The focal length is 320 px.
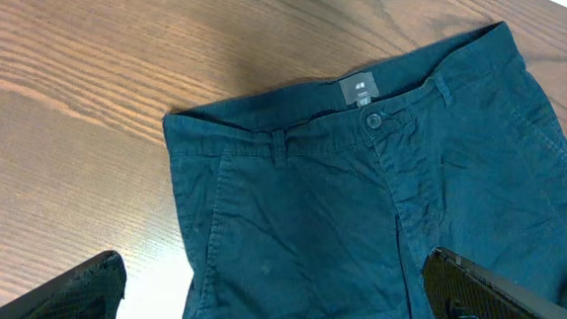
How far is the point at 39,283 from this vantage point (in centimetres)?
30.1

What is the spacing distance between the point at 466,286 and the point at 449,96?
0.362 m

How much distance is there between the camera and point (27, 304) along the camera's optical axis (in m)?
0.060

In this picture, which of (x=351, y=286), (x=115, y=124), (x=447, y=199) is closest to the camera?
(x=115, y=124)

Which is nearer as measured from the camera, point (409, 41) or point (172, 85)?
point (172, 85)

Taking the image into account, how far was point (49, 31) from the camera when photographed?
0.323 metres

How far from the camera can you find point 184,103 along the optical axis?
338mm

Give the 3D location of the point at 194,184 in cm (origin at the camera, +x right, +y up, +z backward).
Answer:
(-9.3, -2.6, -33.2)

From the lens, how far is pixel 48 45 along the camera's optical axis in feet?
1.056

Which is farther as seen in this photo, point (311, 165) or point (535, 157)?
point (535, 157)

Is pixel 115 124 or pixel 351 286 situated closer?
pixel 115 124

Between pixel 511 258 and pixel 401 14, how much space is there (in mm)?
316

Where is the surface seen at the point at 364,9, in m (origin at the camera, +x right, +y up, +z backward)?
(0.097, 0.180, -0.381)

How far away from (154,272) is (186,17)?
27.2 cm

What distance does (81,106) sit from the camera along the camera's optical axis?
0.322m

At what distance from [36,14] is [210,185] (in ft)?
0.840

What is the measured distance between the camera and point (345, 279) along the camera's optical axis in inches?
13.64

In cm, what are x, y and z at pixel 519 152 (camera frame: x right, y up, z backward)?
(28.7, 0.9, -39.4)

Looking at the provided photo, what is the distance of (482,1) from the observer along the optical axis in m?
0.408

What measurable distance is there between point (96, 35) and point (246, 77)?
165 mm

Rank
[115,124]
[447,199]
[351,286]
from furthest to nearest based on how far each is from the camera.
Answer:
[447,199] > [351,286] > [115,124]

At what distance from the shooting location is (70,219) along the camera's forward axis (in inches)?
12.22

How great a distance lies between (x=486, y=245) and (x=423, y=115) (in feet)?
0.549
